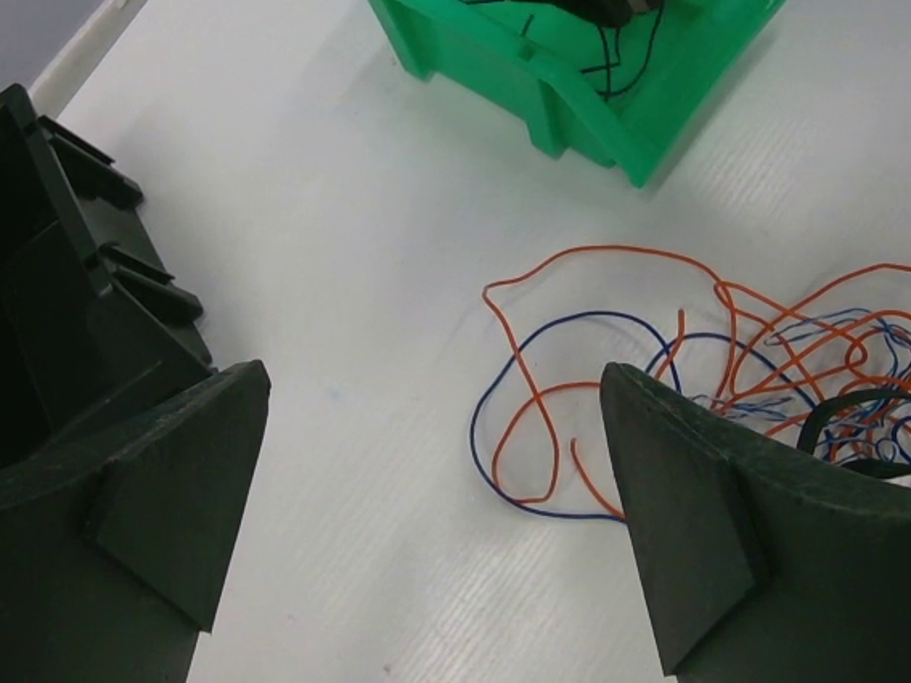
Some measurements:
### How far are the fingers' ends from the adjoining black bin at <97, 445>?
3 in

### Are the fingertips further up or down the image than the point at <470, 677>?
up

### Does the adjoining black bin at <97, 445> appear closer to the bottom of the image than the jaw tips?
yes

